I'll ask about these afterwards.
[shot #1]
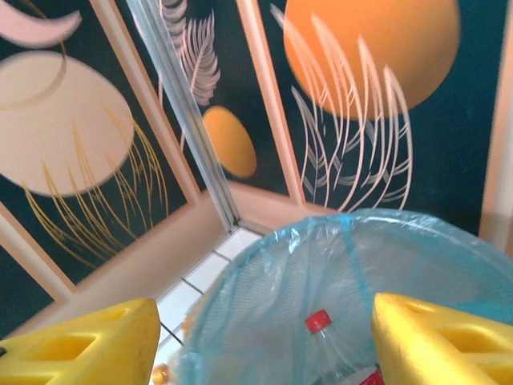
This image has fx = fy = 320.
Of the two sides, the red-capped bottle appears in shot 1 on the right.
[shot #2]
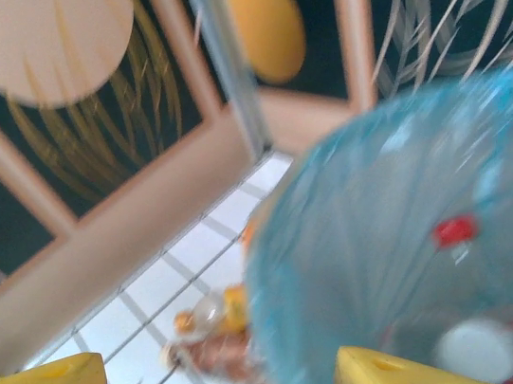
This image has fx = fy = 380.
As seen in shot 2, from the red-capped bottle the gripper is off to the left.
